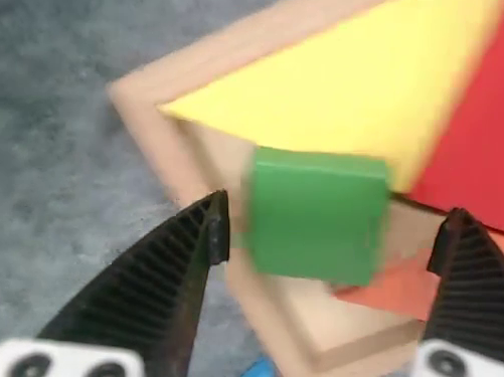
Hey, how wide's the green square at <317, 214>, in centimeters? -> About 3.6 centimetres
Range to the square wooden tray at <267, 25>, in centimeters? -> About 11.2 centimetres
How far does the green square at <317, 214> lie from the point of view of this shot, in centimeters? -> About 12.1 centimetres
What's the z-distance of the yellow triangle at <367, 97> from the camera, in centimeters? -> About 11.8 centimetres
